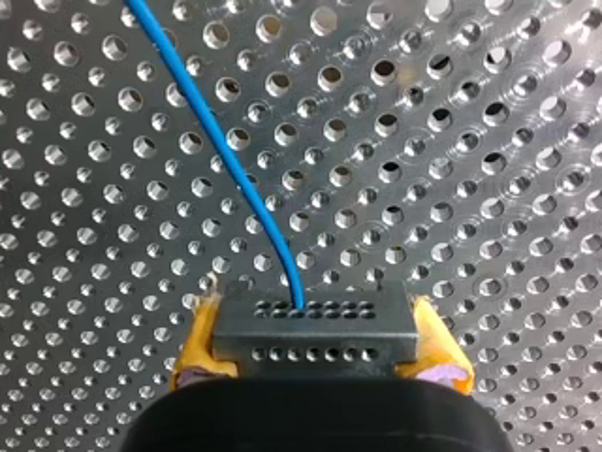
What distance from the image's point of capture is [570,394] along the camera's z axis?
280 millimetres

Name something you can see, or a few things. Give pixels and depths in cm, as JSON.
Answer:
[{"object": "connector", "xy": [315, 317], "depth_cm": 12.0}]

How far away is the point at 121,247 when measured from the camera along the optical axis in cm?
26.5

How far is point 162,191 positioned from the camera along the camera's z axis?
25.3cm

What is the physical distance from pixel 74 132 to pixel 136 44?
0.050 meters

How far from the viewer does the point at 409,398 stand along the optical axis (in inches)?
3.16

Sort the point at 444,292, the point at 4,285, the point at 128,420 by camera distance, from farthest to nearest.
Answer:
the point at 128,420
the point at 4,285
the point at 444,292

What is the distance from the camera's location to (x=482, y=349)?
0.897ft

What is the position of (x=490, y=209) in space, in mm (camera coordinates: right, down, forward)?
(79, -7, 237)

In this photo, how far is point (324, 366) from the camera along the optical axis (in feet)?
0.379

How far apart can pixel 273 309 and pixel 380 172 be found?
0.124 m

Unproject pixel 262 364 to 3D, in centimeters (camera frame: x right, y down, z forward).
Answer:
(-0.8, 2.9, 11.6)

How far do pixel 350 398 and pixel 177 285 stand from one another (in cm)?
20.3

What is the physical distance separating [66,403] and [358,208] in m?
0.211

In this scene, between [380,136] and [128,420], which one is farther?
[128,420]

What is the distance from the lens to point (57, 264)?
0.274m

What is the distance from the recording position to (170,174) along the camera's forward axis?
0.797ft

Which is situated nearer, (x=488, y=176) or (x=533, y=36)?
(x=533, y=36)
